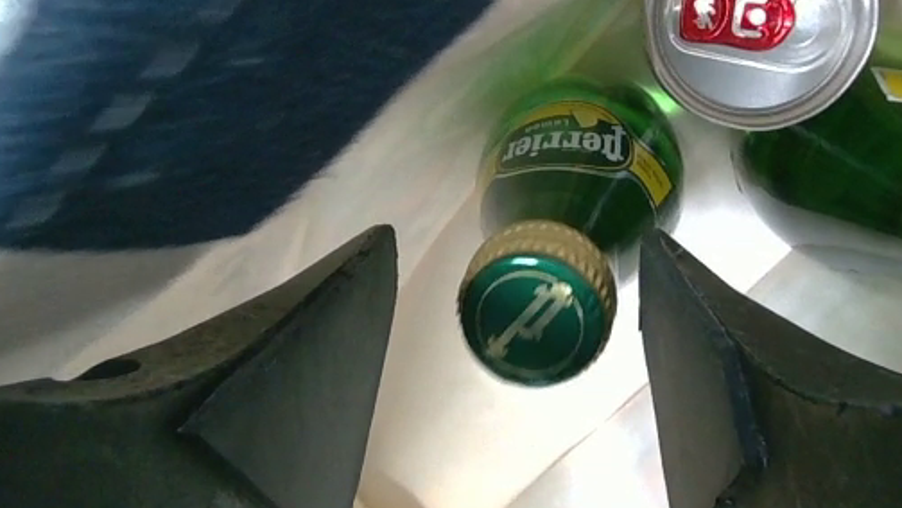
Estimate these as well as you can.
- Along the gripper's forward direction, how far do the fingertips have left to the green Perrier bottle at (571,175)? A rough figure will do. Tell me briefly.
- 0.02 m or so.
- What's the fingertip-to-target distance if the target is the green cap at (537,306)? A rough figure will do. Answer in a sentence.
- I estimate 0.03 m.
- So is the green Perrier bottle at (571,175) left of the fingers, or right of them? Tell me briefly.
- Looks like right.
